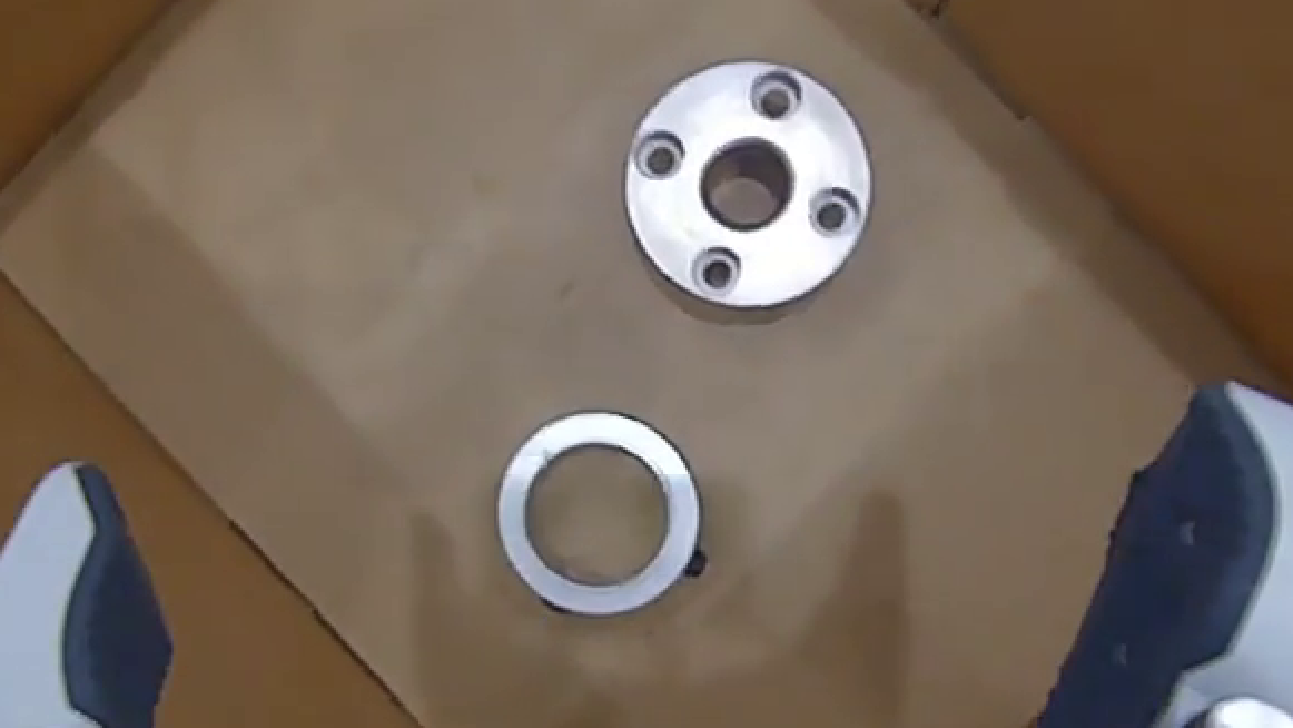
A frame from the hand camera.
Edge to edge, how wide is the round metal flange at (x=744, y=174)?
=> around 57 millimeters
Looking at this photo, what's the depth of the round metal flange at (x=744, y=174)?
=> around 265 millimeters
